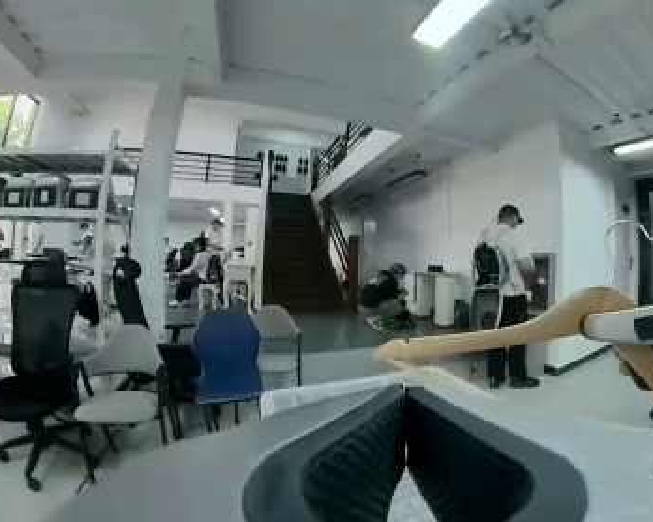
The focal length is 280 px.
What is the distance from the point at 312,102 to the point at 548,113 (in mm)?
2445

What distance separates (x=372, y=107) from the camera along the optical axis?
258.7cm

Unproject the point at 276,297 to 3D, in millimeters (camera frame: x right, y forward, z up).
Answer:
(-868, 5001, -631)

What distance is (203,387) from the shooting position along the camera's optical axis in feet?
5.222

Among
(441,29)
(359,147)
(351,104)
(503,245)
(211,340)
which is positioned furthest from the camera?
(359,147)

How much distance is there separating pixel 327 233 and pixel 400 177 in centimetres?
195.1

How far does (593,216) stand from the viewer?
7.501 feet

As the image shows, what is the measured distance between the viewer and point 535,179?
2435 millimetres

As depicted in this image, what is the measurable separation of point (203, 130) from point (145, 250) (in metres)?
6.074

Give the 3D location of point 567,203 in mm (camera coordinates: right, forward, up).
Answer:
(2393, 2159, 583)

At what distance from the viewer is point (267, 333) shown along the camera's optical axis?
84.99 inches

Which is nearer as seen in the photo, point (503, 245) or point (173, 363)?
point (173, 363)

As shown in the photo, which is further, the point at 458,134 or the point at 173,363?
the point at 458,134

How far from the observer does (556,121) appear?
212.7 centimetres

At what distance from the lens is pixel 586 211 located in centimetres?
224.9

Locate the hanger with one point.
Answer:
(528, 333)

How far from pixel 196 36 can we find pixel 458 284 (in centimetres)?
399.0

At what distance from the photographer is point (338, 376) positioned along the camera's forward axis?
258.6 cm
